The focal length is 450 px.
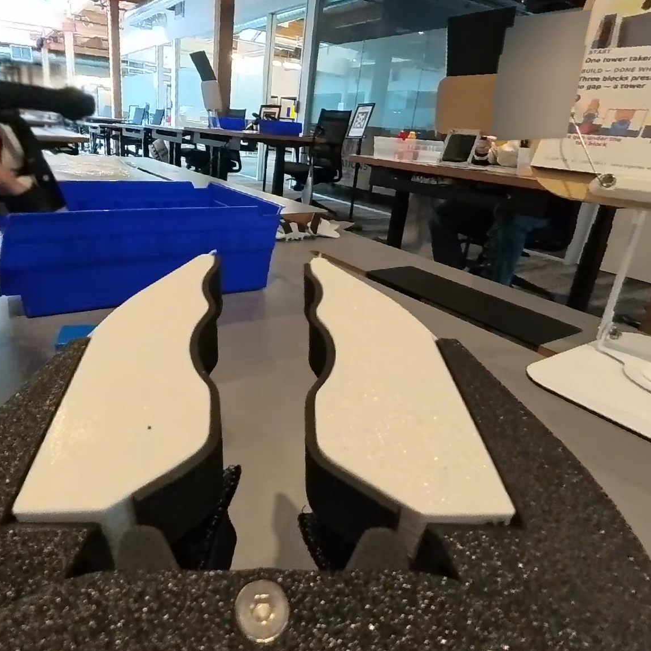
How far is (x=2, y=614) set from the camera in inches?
1.79

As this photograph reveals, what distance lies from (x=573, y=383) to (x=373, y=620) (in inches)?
16.59

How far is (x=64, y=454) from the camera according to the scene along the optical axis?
6.6 cm

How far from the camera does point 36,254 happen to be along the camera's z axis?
0.371 metres

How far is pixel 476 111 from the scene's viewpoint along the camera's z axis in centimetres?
198.3

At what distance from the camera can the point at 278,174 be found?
353.2cm

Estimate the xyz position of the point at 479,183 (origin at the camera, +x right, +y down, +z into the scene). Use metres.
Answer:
(0.629, -0.617, 2.013)

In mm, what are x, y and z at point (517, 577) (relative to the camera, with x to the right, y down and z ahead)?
(22, 30, 61)

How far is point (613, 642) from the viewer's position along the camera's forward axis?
57 millimetres

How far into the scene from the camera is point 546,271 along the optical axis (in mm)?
3627

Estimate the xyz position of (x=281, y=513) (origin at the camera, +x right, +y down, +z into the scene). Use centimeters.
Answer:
(-2.6, 9.7, 24.3)

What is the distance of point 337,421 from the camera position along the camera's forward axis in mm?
77

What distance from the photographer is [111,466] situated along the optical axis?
6.5 cm
